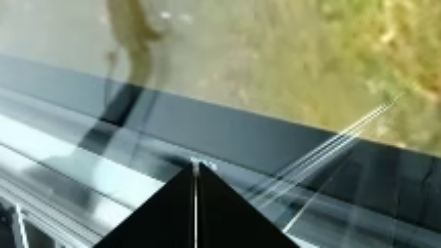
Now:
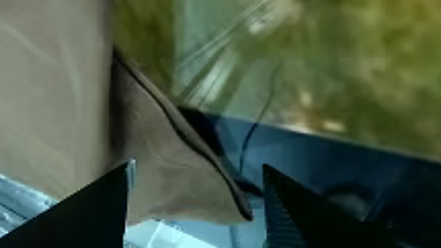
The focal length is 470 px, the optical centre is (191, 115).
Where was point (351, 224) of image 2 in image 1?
on the gripper
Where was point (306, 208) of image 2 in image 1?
on the gripper
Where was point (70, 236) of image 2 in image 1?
on the gripper
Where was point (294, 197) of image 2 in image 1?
on the gripper
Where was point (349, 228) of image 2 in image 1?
on the gripper
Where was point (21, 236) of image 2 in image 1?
on the gripper
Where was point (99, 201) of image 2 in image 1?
on the gripper
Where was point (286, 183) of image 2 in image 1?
on the gripper
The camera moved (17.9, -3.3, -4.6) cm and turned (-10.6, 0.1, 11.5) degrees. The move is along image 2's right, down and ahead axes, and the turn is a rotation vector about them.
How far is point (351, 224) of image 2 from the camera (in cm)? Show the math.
Same point in image 1: it moves with the camera, so can't triangulate
Depth by eye ≈ 14.4 cm
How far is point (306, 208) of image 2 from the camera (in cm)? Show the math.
Same point in image 1: it moves with the camera, so can't triangulate
Depth by eye ≈ 15.7 cm
